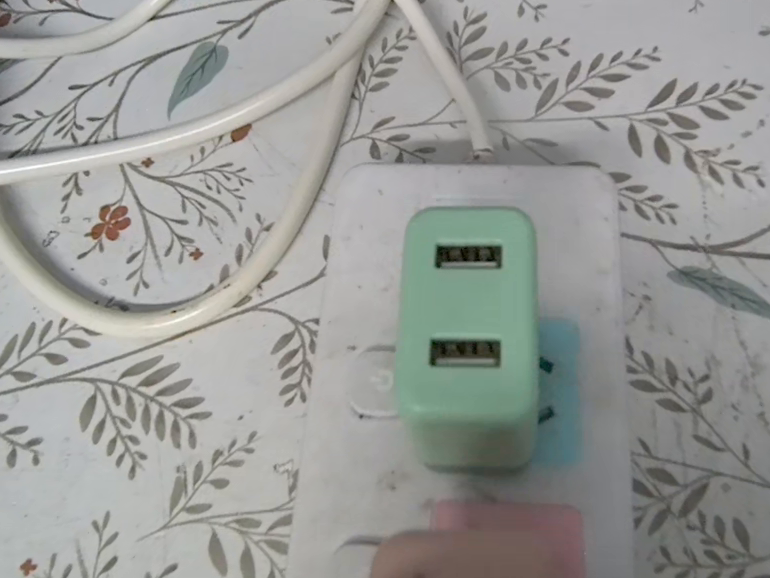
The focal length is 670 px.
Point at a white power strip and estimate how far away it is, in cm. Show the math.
Location: (370, 492)
Endpoints: (306, 433), (627, 423)
Apparent size = √((627 − 306)² + (433 − 423)²) = 321 px
Physical size ≈ 7.6 cm
Depth = focal length × physical size / apparent size = 670 × 7.6 / 321 = 15.9 cm
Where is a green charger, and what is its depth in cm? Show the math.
Location: (470, 263)
Endpoints: (397, 339), (537, 339)
Apparent size = 537 − 397 = 140 px
Physical size ≈ 2.5 cm
Depth = focal length × physical size / apparent size = 670 × 2.5 / 140 = 12.0 cm
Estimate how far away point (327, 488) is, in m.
0.157
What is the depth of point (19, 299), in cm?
21.4
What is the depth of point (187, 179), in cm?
22.8
